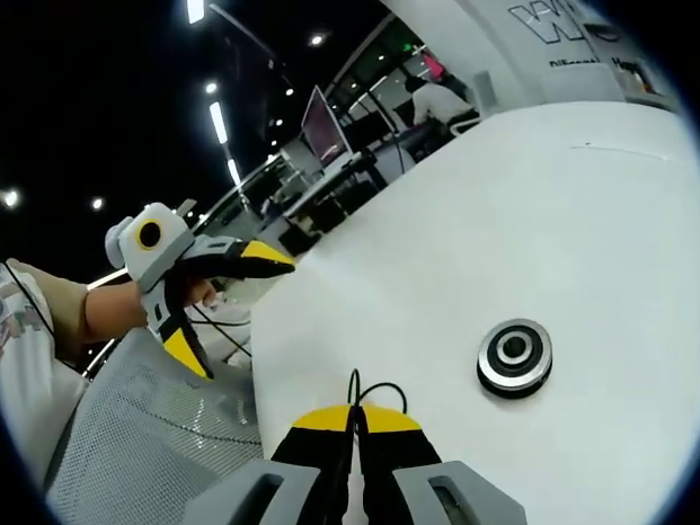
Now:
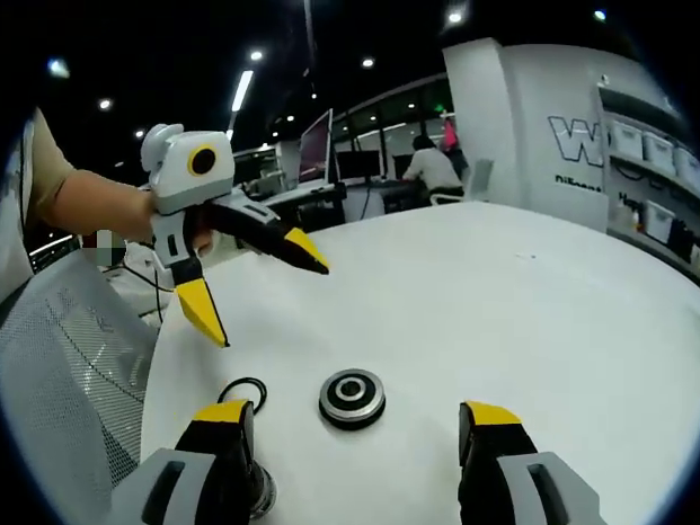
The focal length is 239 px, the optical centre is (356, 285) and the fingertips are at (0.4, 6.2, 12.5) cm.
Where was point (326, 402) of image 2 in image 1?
[487, 370]
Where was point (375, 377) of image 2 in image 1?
[540, 327]
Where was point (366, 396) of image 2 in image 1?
[534, 353]
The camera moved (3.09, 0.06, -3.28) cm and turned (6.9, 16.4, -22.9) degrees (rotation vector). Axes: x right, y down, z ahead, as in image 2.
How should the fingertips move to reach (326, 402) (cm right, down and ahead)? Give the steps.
Match in image 1: (487, 370)
Lens distortion: too large to triangulate
Depth by eye ≈ 13.5 cm
Right of the camera ≈ -1.9 cm
Down from the camera ≈ 7.3 cm
Offset = (right, down, depth) - fingertips = (-1.9, 7.3, 13.5) - (0.4, 6.2, 12.5) = (-2.3, 1.1, 1.0) cm
Between the fingers? maybe
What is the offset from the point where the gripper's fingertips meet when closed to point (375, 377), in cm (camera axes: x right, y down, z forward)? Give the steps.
Match in image 1: (540, 327)
Lens distortion: too large to triangulate
Depth by eye ≈ 15.0 cm
Right of the camera ≈ 1.3 cm
Down from the camera ≈ 6.2 cm
Offset = (right, down, depth) - fingertips = (1.3, 6.2, 15.0) - (0.4, 6.2, 12.5) = (0.9, 0.0, 2.5) cm
Between the fingers? no
